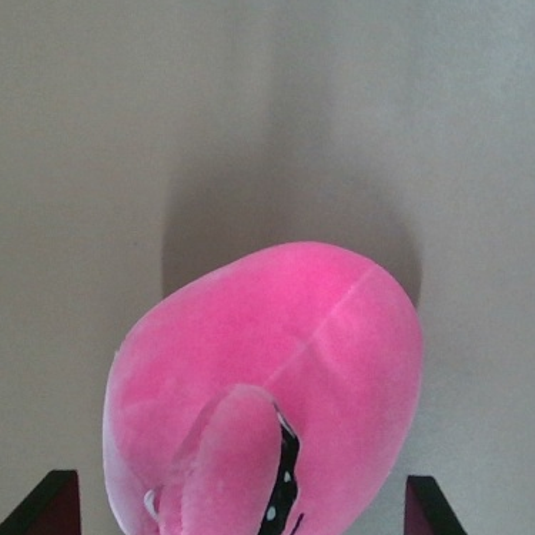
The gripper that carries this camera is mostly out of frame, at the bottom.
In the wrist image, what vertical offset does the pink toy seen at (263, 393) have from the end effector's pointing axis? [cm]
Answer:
3.2 cm up
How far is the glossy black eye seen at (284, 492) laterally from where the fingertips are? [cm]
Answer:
1.2 cm right
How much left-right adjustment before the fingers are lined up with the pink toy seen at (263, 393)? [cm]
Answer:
0.6 cm right
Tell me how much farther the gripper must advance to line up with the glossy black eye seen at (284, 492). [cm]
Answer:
1.3 cm
